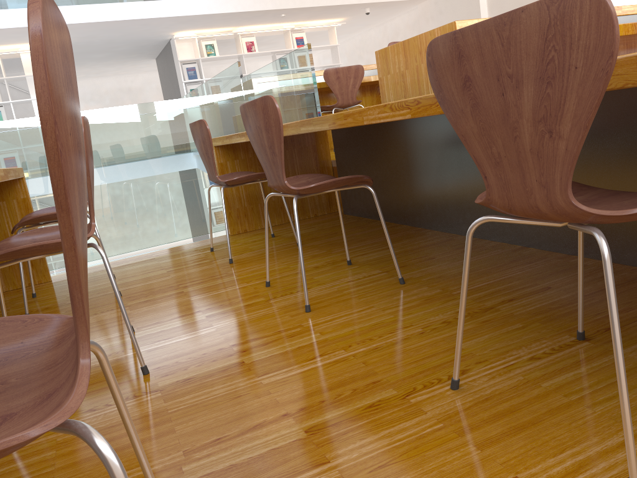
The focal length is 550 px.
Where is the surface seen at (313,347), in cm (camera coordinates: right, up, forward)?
(-1, -29, 149)

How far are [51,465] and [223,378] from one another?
42 cm

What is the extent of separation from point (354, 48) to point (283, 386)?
38.1ft

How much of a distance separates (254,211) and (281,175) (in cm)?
168

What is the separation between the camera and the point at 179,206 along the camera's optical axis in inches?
131

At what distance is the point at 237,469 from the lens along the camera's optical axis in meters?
0.99

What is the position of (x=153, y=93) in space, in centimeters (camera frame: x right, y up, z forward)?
(-377, 331, 1258)

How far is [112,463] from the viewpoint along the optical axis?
44 centimetres

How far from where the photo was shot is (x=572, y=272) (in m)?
1.75

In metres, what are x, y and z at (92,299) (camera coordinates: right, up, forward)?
(-0.98, -0.26, 2.39)

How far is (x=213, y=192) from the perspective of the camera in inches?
135

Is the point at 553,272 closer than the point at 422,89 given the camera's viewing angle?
Yes

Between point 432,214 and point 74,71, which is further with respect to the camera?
point 432,214

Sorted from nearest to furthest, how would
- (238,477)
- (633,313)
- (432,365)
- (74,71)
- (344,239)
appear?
(74,71) → (238,477) → (432,365) → (633,313) → (344,239)

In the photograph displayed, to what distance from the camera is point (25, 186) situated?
111 inches

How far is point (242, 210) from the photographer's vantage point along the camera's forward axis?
3449mm

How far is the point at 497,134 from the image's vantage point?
2.93 feet

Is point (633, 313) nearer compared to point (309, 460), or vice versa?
point (309, 460)

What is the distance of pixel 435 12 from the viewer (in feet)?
29.7

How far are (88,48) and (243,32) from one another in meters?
2.45

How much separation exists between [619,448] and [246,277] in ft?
5.47

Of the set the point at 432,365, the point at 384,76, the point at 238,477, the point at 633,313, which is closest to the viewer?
the point at 238,477

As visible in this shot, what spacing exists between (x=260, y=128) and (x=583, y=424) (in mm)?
1276
